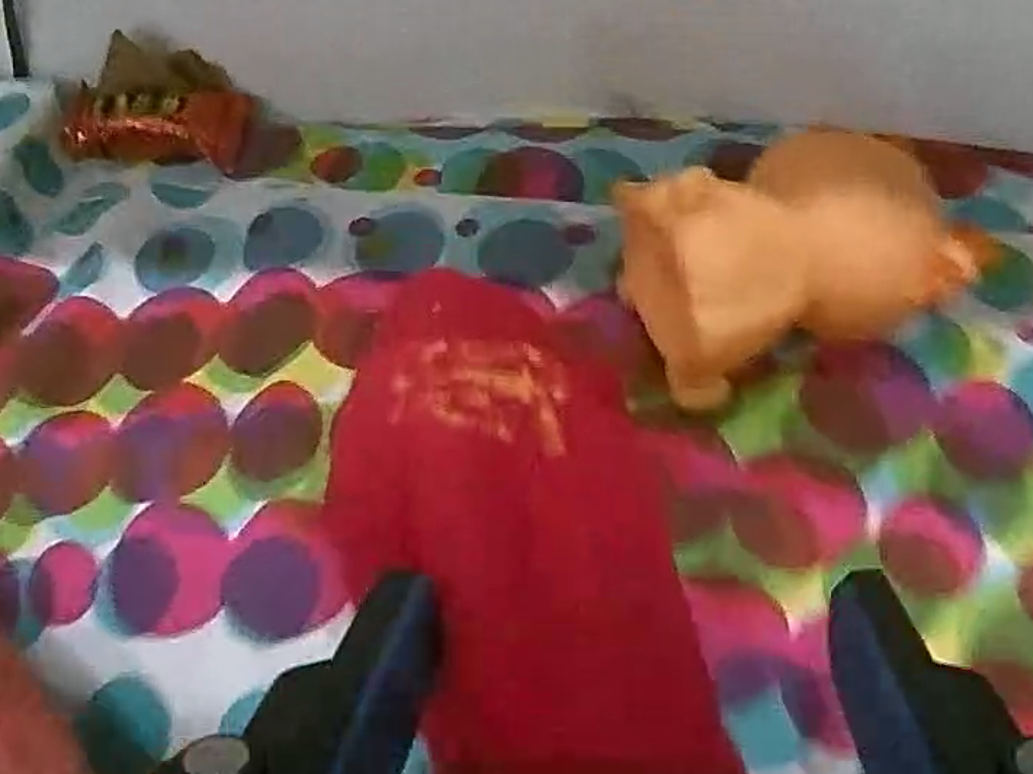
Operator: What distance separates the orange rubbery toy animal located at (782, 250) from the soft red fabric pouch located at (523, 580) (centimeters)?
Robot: Roughly 8.7 cm.
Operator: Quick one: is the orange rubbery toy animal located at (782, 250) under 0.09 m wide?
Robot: Yes
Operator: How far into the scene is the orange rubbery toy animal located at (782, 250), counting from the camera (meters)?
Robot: Around 0.178 m.
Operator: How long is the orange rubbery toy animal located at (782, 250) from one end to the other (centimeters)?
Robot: Estimated 7.3 cm.
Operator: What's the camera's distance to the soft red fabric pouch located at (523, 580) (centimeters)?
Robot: Its depth is about 12.7 cm.
